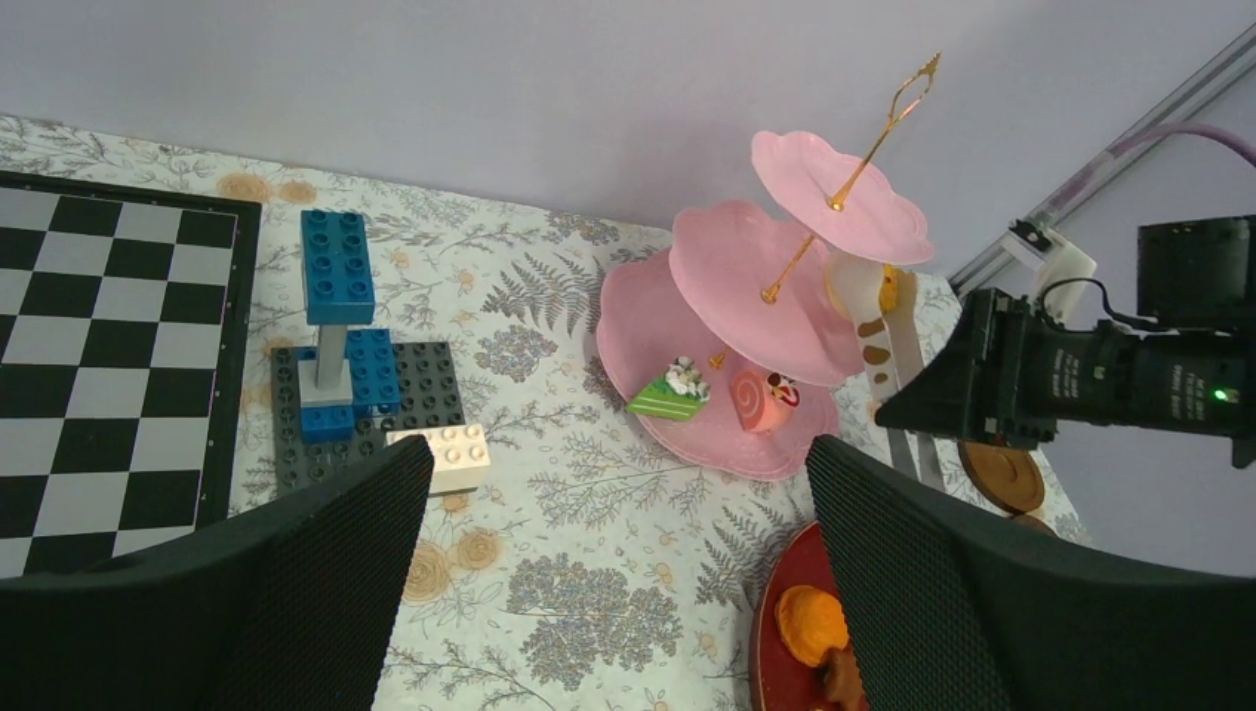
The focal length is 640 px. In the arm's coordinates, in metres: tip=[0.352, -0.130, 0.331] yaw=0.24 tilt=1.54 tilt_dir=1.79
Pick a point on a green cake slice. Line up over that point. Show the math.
Green cake slice: pixel (673, 396)
Spot straight below the gripper: (423, 691)
Gap right in the image ≈ 0.154 m
Gap up in the image ≈ 0.228 m
Image right, in the arm's axes = (cos(yaw), sin(yaw)) = (cos(0.24), sin(0.24)) = (0.971, 0.238)
Image up, in the arm's axes = (-sin(yaw), cos(yaw)) = (-0.238, 0.971)
Move = gap right × image right + gap up × image up = 0.154 × (0.971, 0.238) + 0.228 × (-0.238, 0.971) = (0.095, 0.258) m
Target = tip + move = (0.352, -0.130) + (0.095, 0.258) = (0.447, 0.128) m
Length of the move = √(0.095² + 0.258²) = 0.275 m
Already lined up (within 0.02 m)? 0.275 ≥ 0.02, so no
